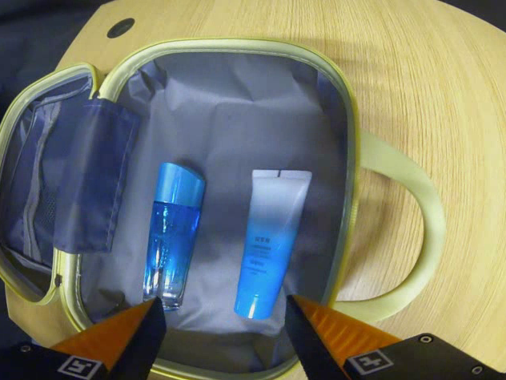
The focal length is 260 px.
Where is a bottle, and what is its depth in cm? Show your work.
Position in the image: (181, 184)
Opposite edges: (149, 233), (194, 241)
Size in the image = √((194 − 149)² + (241 − 233)²) = 46 px
Real size ≈ 3.9 cm
Distance from the camera = focal length × real size ÷ size in the image = 260 × 3.9 ÷ 46 = 22.0 cm
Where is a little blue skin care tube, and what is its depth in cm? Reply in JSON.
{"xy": [277, 187], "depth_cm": 18.6}
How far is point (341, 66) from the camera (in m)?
0.22
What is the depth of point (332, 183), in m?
0.18
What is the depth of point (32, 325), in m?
0.31
